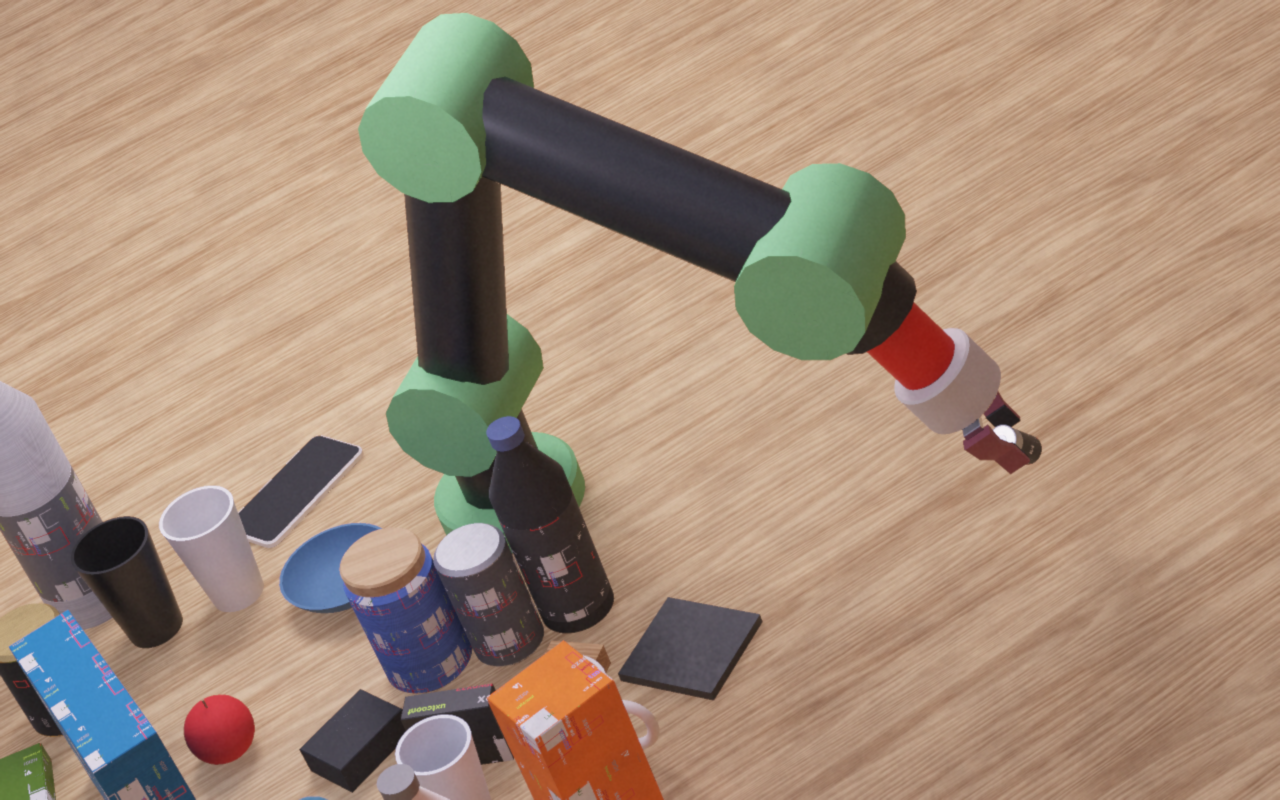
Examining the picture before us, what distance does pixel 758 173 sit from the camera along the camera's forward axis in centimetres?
276.1

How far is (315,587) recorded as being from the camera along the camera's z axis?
2.433 m

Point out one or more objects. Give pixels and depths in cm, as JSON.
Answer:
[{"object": "cup", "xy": [129, 579], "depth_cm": 237.7}]

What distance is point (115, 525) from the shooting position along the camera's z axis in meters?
2.425

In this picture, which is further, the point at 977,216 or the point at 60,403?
the point at 60,403

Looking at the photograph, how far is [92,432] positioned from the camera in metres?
2.746

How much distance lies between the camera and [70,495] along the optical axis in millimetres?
2420

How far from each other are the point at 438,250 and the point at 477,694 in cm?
37.9

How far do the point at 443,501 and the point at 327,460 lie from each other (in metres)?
0.198

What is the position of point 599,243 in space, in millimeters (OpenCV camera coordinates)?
(-44, -168, 2746)

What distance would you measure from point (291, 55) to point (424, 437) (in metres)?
1.078

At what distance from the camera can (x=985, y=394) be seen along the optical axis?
2091mm

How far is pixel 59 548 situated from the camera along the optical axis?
2428 millimetres

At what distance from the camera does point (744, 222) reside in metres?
2.016

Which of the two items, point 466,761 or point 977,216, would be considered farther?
point 977,216

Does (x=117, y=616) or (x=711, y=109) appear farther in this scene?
(x=711, y=109)

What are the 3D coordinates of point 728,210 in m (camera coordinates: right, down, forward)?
(0.070, -0.150, 2.020)

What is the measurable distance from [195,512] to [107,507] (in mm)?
232
